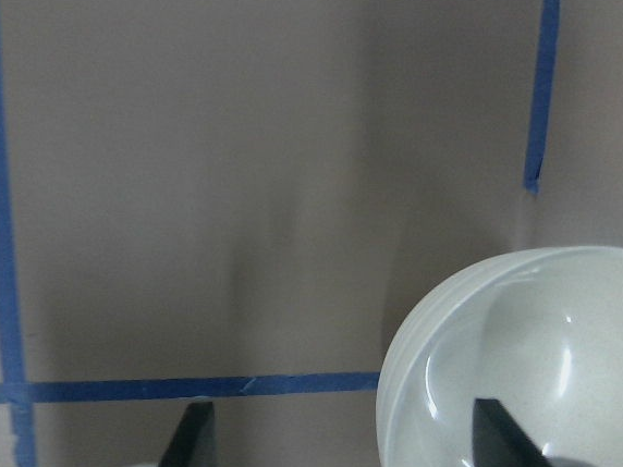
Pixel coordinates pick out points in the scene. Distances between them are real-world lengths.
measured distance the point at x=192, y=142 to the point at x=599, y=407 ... 24 cm.
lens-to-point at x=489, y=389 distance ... 27 cm.
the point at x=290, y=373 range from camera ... 25 cm.
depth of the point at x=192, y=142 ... 22 cm.
